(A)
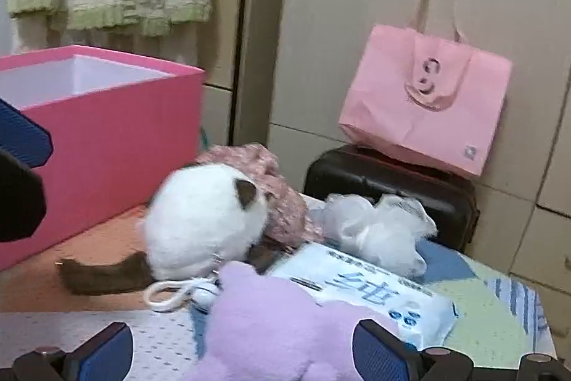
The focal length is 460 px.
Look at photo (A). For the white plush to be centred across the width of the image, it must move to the right.
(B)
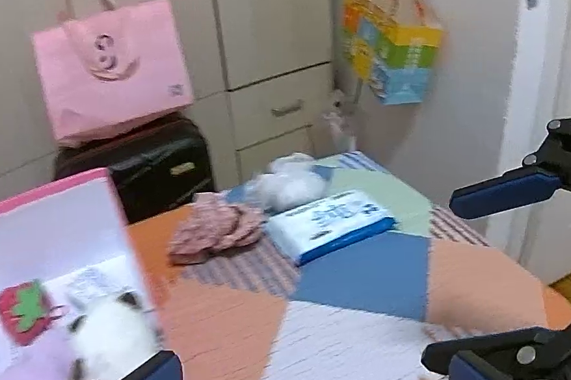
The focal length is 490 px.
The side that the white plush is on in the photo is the left.
